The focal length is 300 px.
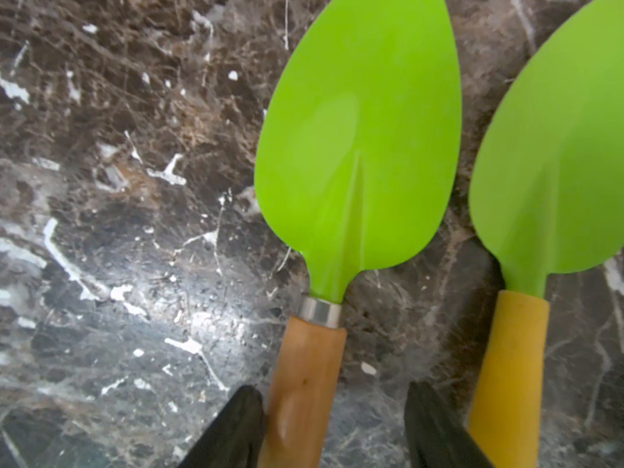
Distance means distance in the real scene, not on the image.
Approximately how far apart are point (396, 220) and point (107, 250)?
0.360 ft

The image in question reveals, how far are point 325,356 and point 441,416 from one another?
0.038 m

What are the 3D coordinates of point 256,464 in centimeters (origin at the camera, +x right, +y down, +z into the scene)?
(-1.6, 6.5, 9.2)

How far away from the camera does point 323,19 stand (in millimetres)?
97

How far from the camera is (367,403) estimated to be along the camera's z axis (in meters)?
0.123

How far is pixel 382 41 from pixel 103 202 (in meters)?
0.114

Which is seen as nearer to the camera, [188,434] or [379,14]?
[379,14]

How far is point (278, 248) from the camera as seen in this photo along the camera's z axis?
0.387ft

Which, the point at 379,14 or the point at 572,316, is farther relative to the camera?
the point at 572,316

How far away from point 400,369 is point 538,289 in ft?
0.204

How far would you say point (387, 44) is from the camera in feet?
0.318

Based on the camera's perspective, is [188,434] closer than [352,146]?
No

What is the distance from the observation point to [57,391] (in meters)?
0.123

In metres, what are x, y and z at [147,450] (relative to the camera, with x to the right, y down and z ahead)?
(-0.065, 0.081, 0.126)

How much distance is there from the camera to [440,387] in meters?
0.123

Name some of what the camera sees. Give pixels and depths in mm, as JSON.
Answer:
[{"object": "green shovel", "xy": [358, 142], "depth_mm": 103}]

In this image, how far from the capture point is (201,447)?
0.069m

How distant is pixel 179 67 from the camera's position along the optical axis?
0.112 m
